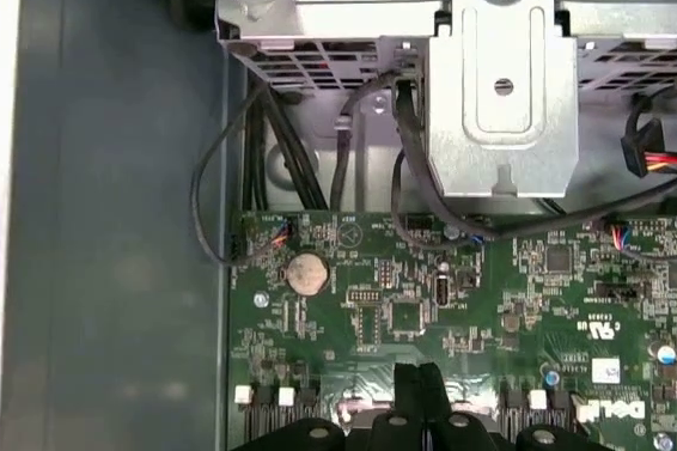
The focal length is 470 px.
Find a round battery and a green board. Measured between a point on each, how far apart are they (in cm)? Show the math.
Round battery: pixel (306, 273), depth ≈ 23.0 cm
Green board: pixel (384, 325), depth ≈ 23.2 cm
Offset across the image ≈ 4.6 cm
Depth offset = 23.2 − 23.0 = 0.2 cm
Distance = √(offset across the image² + depth offset²) = √(4.6² + 0.2²) = 4.6 cm
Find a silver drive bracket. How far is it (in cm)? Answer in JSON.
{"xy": [504, 80], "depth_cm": 15.5}
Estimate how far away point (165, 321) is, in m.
0.177
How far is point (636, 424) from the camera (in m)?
0.224
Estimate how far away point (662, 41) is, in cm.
15.7
